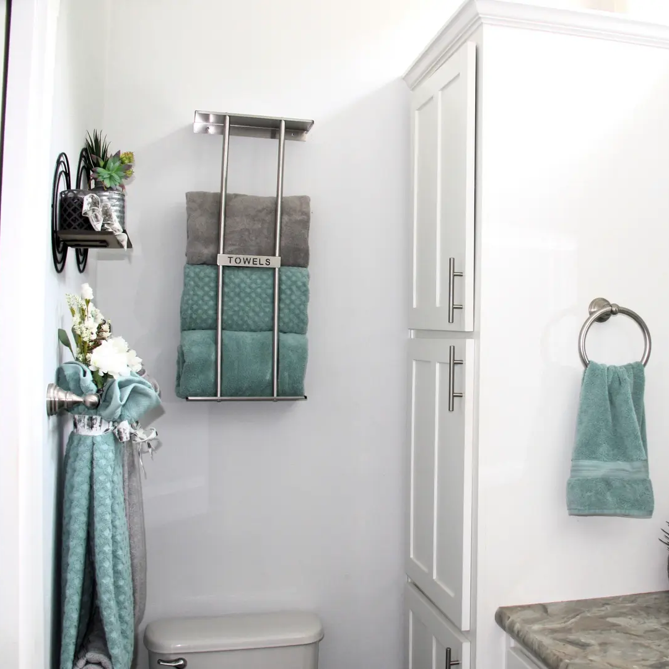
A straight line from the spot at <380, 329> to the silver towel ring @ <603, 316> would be eighty-five centimetres long.
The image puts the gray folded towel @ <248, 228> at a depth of three hundred twenty-eight centimetres.
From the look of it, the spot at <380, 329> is three hundred fifty-two centimetres from the camera.
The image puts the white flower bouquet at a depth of two hundred sixty-nine centimetres.
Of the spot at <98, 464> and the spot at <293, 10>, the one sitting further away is the spot at <293, 10>.
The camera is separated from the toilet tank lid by three hundred twenty centimetres.
